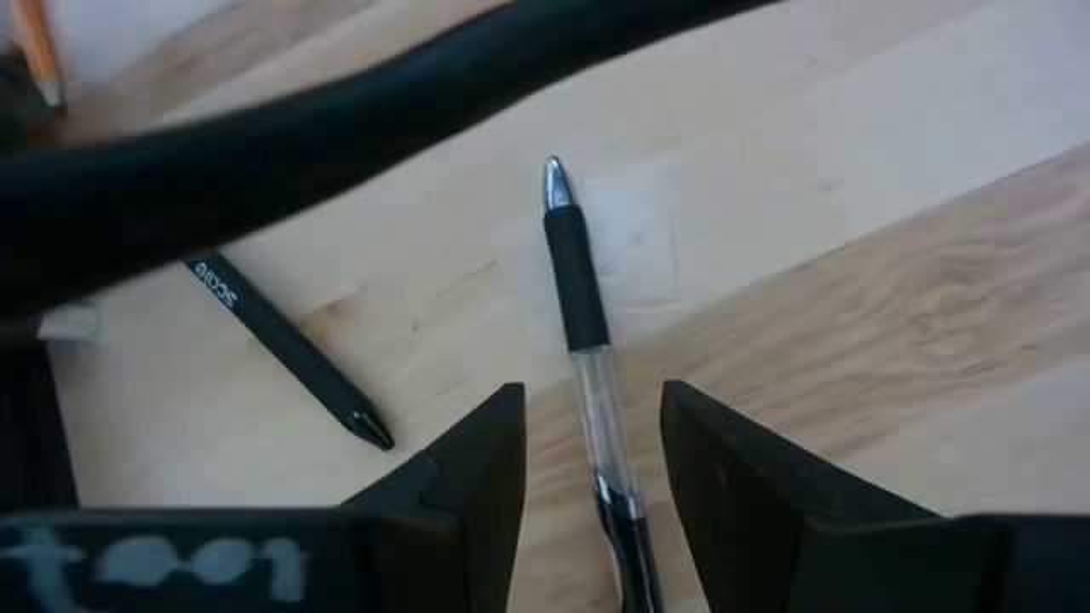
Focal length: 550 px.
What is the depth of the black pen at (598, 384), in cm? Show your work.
Actual span ≈ 1.1 cm
Opposite edges: (578, 389), (618, 381)
Apparent span = √((618 - 578)² + (389 - 381)²) = 41 px
Depth = focal length · actual span / apparent span = 550 · 1.1 / 41 = 14.8 cm
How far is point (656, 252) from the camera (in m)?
0.155
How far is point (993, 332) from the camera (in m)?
0.136
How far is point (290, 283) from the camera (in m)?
0.177
